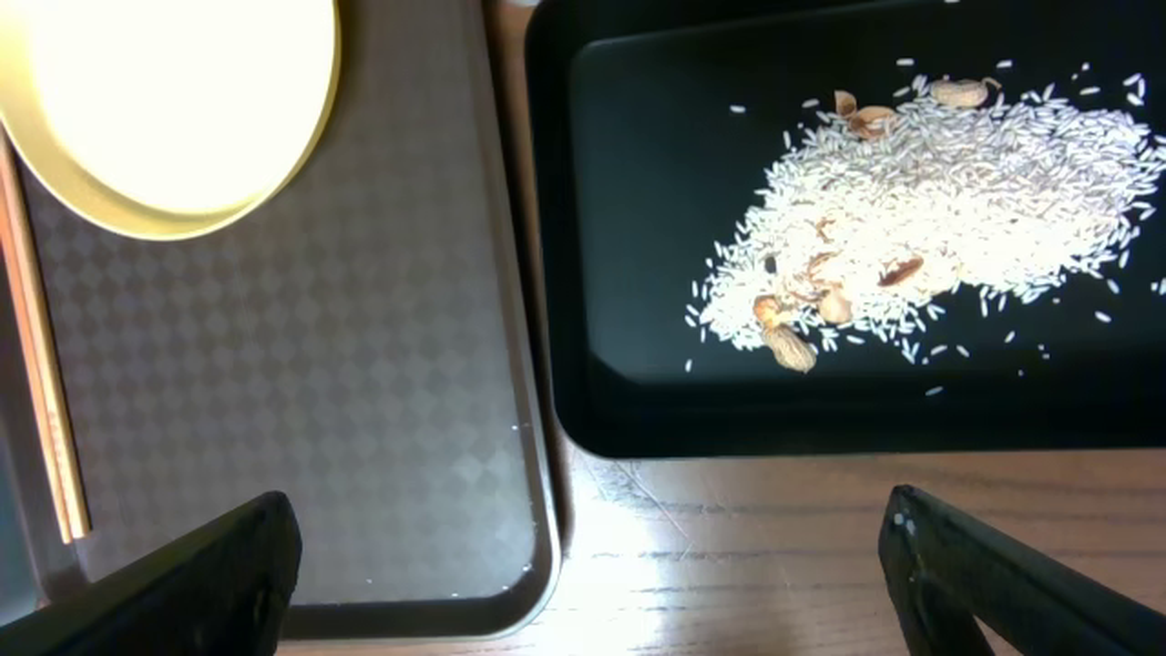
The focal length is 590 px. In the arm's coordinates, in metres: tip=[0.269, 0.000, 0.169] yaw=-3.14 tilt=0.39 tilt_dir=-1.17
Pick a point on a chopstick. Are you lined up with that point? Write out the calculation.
Chopstick: pixel (59, 452)
Where the gripper would land: (640, 372)
Error right in the image ≈ -0.321 m
Error up in the image ≈ -0.056 m
Image right, in the arm's axes = (cos(yaw), sin(yaw)) = (cos(-3.14), sin(-3.14)) = (-1.000, -0.002)
Image up, in the arm's axes = (-sin(yaw), cos(yaw)) = (0.002, -1.000)
Move = error right × image right + error up × image up = -0.321 × (-1.000, -0.002) + (-0.056) × (0.002, -1.000) = (0.321, 0.057) m
Goal = tip + move = (0.269, 0.000) + (0.321, 0.057) = (0.590, 0.057) m
Distance to move = √(0.321² + 0.057²) = 0.326 m
Lined up (within 0.02 m)? 0.326 ≥ 0.02, so no
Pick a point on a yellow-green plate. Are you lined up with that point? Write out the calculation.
Yellow-green plate: pixel (168, 93)
Where the gripper would land: (640, 372)
Error right in the image ≈ -0.236 m
Error up in the image ≈ 0.133 m
Image right, in the arm's axes = (cos(yaw), sin(yaw)) = (cos(-3.14), sin(-3.14)) = (-1.000, -0.002)
Image up, in the arm's axes = (-sin(yaw), cos(yaw)) = (0.002, -1.000)
Move = error right × image right + error up × image up = -0.236 × (-1.000, -0.002) + 0.133 × (0.002, -1.000) = (0.236, -0.133) m
Goal = tip + move = (0.269, 0.000) + (0.236, -0.133) = (0.505, -0.133) m
Distance to move = √(0.236² + (-0.133)²) = 0.271 m
Lined up (within 0.02 m)? 0.271 ≥ 0.02, so no
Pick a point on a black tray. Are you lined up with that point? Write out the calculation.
Black tray: pixel (653, 161)
Where the gripper would land: (640, 372)
Error right in the image ≈ 0.004 m
Error up in the image ≈ 0.095 m
Image right, in the arm's axes = (cos(yaw), sin(yaw)) = (cos(-3.14), sin(-3.14)) = (-1.000, -0.002)
Image up, in the arm's axes = (-sin(yaw), cos(yaw)) = (0.002, -1.000)
Move = error right × image right + error up × image up = 0.004 × (-1.000, -0.002) + 0.095 × (0.002, -1.000) = (-0.004, -0.095) m
Goal = tip + move = (0.269, 0.000) + (-0.004, -0.095) = (0.265, -0.095) m
Distance to move = √((-0.004)² + (-0.095)²) = 0.095 m
Lined up (within 0.02 m)? 0.095 ≥ 0.02, so no
